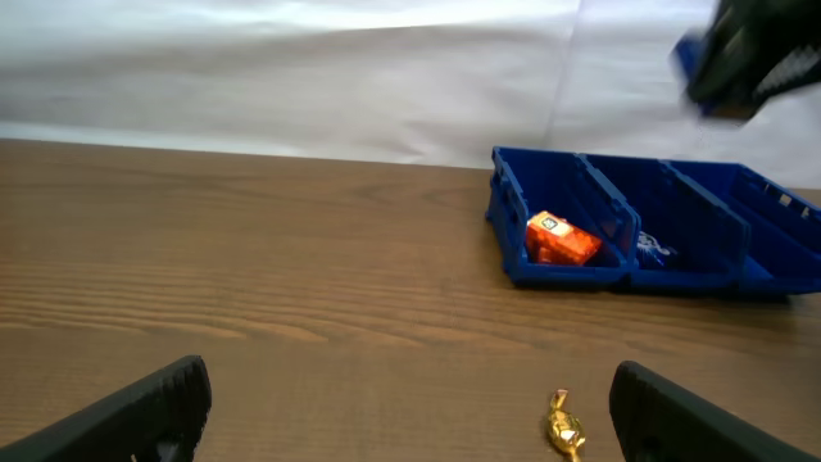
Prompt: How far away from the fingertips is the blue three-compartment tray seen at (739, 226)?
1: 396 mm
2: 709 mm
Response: 1

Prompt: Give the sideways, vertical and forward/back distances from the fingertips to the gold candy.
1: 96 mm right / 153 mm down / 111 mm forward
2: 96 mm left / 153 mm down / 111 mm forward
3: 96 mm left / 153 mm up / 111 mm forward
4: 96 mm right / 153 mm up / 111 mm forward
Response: 1

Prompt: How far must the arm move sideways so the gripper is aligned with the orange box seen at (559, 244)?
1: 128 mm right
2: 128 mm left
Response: 1

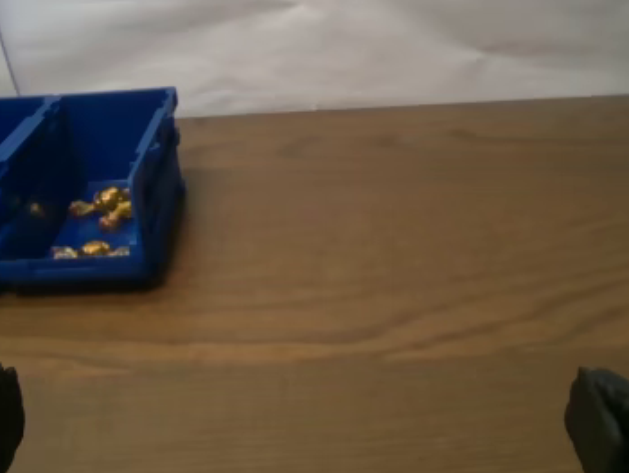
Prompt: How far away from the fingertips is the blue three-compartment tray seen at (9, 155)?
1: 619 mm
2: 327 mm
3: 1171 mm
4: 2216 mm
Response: 2

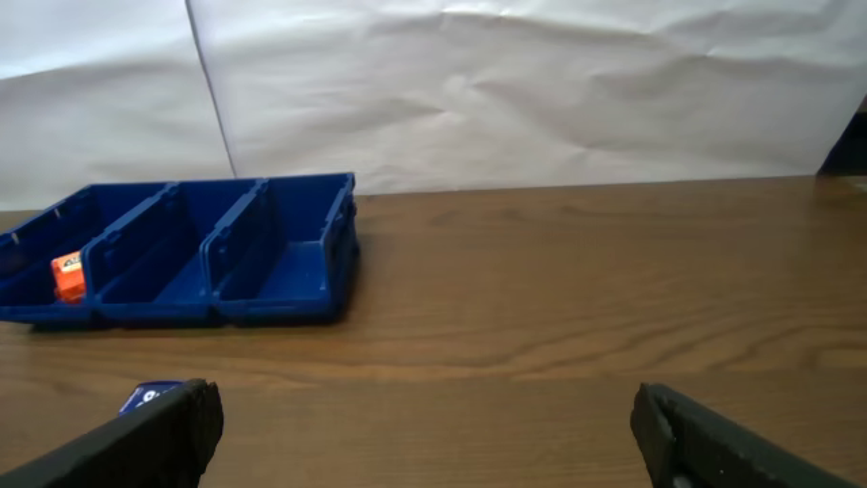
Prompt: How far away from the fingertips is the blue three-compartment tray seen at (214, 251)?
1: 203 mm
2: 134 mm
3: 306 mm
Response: 3

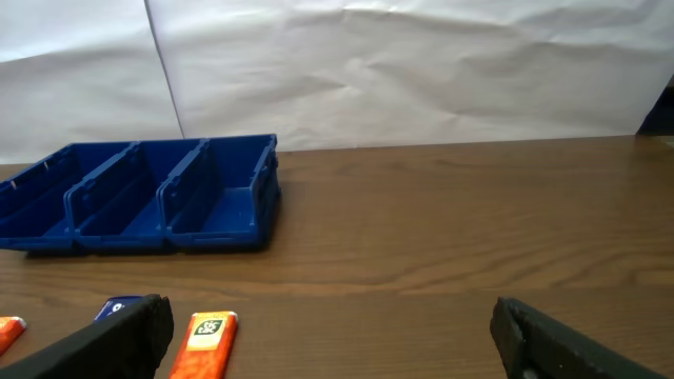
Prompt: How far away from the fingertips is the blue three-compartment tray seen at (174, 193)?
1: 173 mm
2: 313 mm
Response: 2

